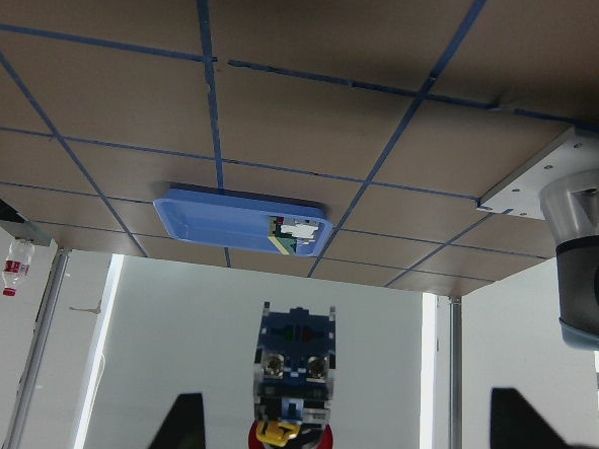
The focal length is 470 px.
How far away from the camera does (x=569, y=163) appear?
618 millimetres

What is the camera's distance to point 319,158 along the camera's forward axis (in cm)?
69.7

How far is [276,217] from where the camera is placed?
904 mm

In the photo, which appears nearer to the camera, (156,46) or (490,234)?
(156,46)

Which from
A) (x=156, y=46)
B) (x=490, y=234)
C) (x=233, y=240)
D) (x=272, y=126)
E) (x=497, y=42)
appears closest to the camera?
(x=497, y=42)

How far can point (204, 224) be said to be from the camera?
103.4 centimetres

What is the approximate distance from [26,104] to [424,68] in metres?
0.514

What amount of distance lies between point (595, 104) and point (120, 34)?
20.23 inches

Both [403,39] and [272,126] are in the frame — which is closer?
[403,39]

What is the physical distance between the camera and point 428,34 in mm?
444

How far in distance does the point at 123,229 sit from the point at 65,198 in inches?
7.52

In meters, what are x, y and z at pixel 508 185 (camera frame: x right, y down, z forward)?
(0.311, -0.057, 0.697)

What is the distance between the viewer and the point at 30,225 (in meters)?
1.224

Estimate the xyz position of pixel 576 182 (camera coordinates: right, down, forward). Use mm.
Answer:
(379, -57, 639)

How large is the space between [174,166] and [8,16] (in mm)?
330

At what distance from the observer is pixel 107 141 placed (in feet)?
2.345

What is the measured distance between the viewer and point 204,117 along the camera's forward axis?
62.1 centimetres

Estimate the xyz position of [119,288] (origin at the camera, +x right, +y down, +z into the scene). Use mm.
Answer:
(-947, 336, 2491)

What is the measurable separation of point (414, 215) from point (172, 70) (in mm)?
514

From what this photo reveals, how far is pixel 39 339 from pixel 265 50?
1.138 meters

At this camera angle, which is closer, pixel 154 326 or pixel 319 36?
pixel 319 36

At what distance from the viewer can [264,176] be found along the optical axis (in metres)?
0.778

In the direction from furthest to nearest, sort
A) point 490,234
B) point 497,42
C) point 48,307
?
point 48,307, point 490,234, point 497,42
